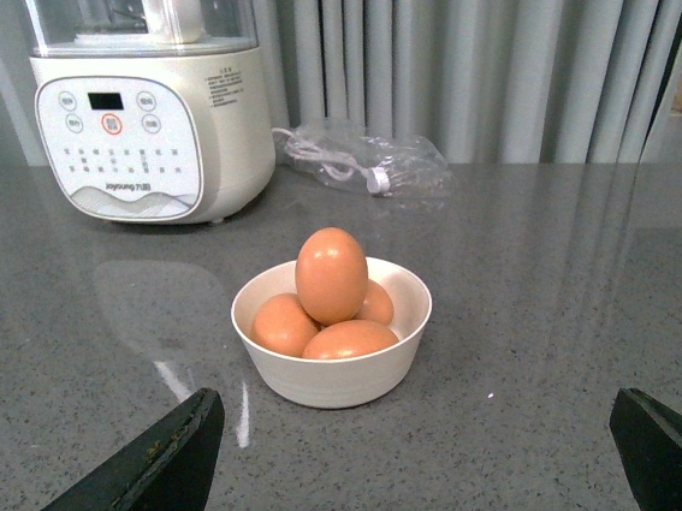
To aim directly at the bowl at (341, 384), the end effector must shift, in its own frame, down.
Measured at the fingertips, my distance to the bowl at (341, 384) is 0.157 m.
